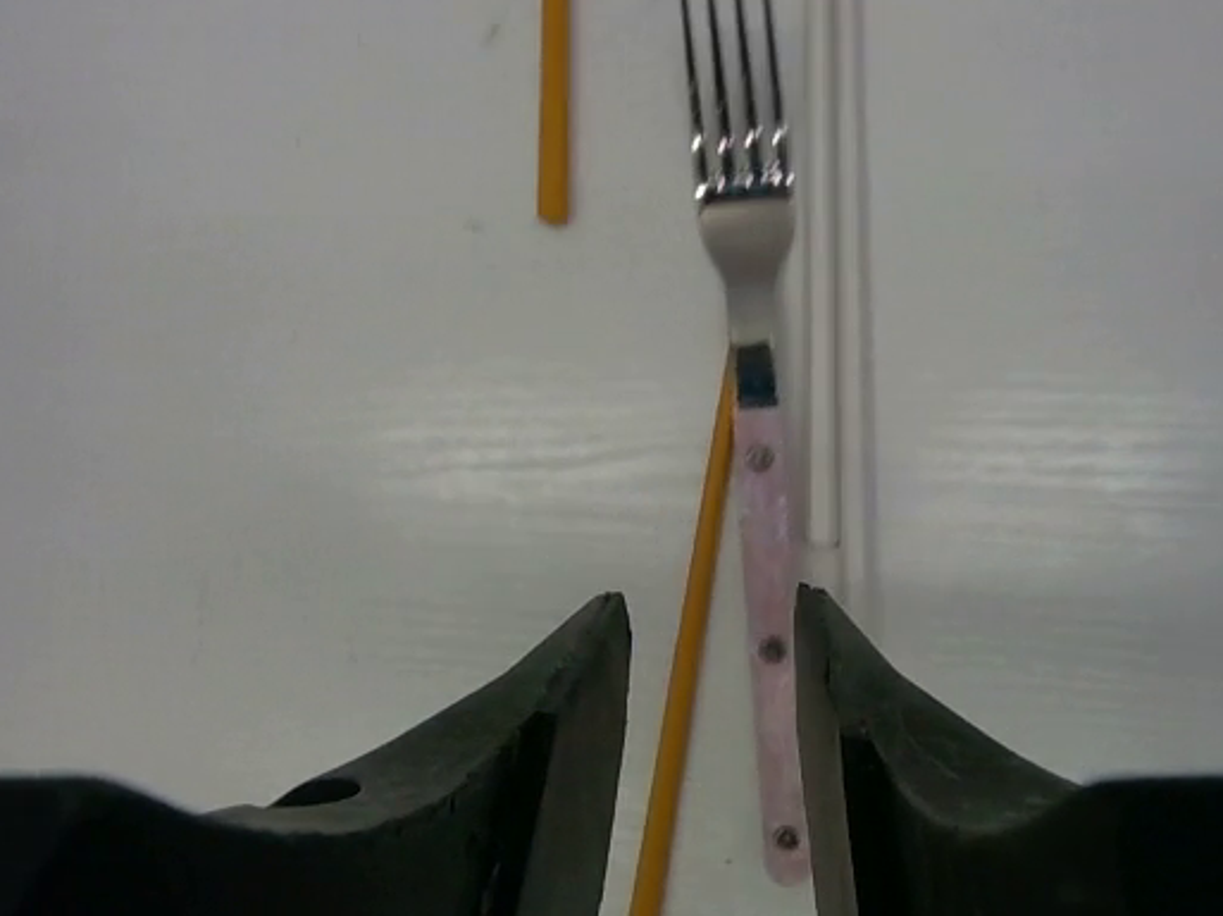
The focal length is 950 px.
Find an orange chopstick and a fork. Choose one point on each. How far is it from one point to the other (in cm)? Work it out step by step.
Orange chopstick: at (652, 874), depth ≈ 24.4 cm
Fork: at (747, 220), depth ≈ 24.7 cm
Difference in the image plane ≈ 17.2 cm
Depth difference = 24.7 − 24.4 = 0.3 cm
Straight-line distance = √(difference in the image plane² + depth difference²) = √(17.2² + 0.3²) = 17.2 cm
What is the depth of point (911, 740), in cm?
8.6
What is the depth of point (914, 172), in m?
0.24
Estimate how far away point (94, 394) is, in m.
0.27
